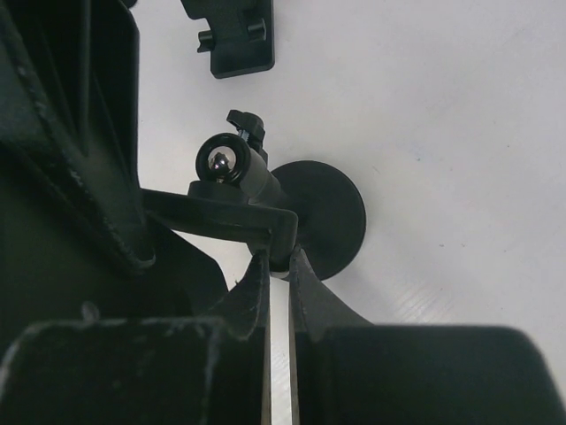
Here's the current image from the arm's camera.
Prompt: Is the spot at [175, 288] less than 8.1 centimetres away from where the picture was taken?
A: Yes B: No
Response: B

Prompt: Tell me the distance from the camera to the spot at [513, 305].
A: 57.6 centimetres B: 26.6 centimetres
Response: B

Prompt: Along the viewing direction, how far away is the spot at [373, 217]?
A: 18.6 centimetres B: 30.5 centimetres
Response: B

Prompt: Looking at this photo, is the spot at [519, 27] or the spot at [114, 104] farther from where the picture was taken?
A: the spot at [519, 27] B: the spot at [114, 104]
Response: A

